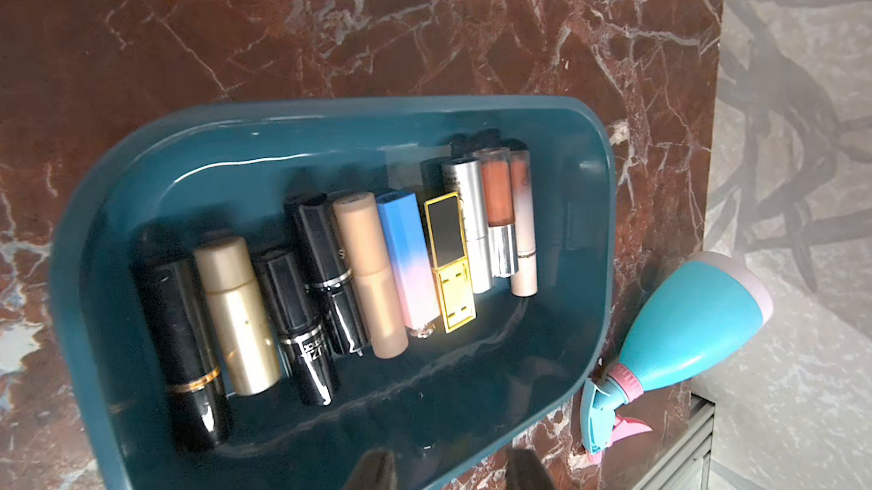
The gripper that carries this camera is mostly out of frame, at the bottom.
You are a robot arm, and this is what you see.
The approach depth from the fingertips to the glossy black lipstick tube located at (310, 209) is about 4 in.
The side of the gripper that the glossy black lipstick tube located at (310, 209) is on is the left.
